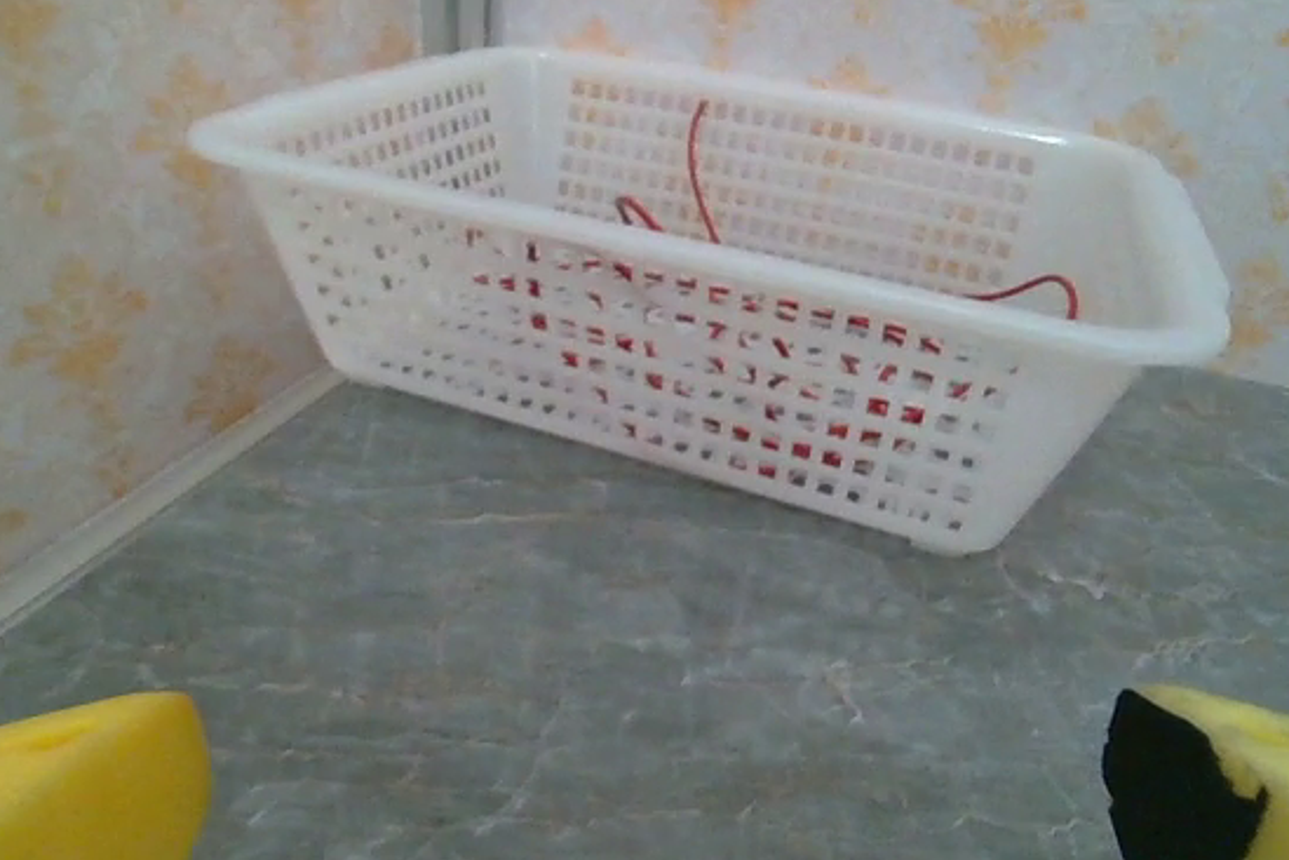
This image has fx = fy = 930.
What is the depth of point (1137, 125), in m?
0.44
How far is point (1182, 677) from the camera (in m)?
0.28
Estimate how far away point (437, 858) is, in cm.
20.9
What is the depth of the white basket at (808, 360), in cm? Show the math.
Physical size ≈ 28.5 cm
Opposite edges: (258, 207), (1139, 366)
Apparent size = √((1139 - 258)² + (366 - 207)²) = 895 px
Distance = focal length · physical size / apparent size = 930 · 28.5 / 895 = 29.6 cm
